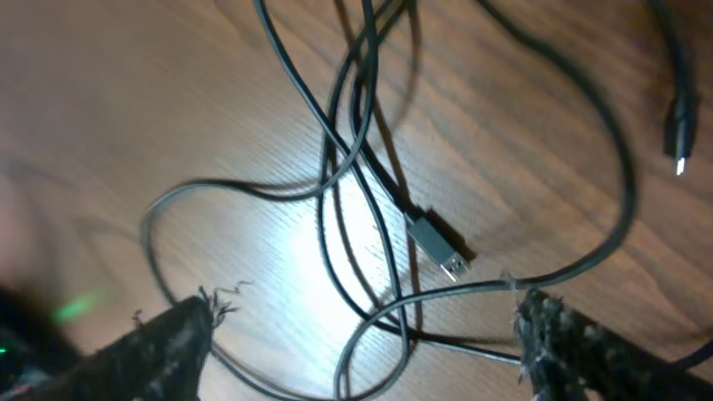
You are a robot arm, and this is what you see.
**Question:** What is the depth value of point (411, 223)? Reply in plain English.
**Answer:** I'd estimate 20.7 centimetres.

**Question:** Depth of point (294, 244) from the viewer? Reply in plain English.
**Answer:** Depth: 24.2 centimetres.

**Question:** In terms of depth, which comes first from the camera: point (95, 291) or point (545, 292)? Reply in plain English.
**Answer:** The nearer one is point (545, 292).

